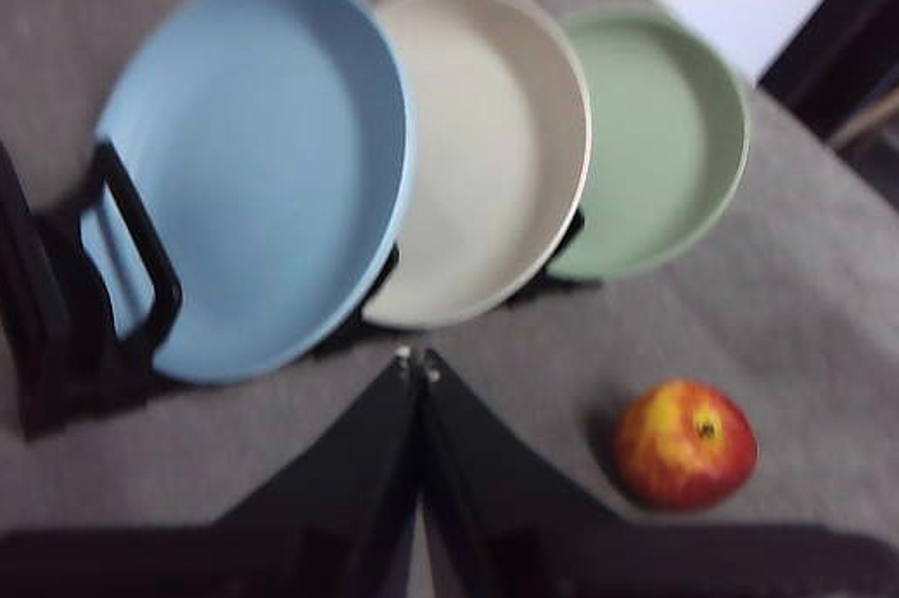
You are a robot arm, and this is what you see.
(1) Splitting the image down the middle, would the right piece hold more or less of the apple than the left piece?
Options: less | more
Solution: more
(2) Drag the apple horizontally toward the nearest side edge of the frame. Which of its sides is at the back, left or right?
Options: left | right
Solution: left
